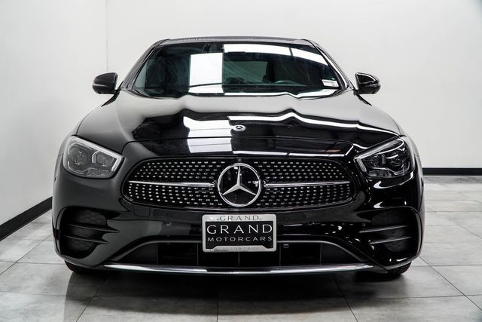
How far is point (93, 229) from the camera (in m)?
2.385
